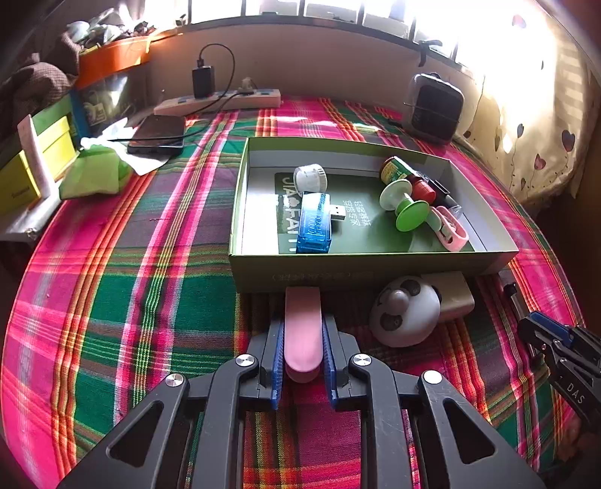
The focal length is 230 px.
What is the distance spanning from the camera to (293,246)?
6.19 inches

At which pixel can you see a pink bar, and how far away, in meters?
[302, 327], 0.101 meters

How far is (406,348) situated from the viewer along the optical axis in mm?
121

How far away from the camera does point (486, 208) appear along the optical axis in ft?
0.584

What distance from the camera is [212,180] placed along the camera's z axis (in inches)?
8.00

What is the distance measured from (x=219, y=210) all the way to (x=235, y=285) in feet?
0.238

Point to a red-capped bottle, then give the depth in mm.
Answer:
(408, 177), 187 mm

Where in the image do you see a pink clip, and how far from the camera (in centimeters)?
(453, 230), 16.4 centimeters

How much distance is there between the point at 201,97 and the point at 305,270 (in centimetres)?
43.2

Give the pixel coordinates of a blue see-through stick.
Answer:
(314,226)

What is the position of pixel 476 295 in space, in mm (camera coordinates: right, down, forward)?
(147, 33, 149)

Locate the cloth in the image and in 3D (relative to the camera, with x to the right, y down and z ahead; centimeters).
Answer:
(113, 282), at (-13.5, 1.9, 12.7)

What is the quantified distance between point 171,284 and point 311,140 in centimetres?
17.5

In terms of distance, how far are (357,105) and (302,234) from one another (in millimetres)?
476

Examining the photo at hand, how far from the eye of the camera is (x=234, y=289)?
0.447 feet

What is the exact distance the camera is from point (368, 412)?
0.174 feet

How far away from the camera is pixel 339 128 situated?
0.319m

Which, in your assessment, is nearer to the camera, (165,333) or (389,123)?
(165,333)

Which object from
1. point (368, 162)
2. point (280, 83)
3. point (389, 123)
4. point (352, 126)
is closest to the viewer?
point (368, 162)

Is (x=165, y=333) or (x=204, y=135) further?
(x=204, y=135)

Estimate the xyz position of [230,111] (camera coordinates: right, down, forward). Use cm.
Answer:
(-12.4, -25.8, 34.4)

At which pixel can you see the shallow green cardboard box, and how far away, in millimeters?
(338,263), 116 millimeters

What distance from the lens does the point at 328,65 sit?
40.8cm
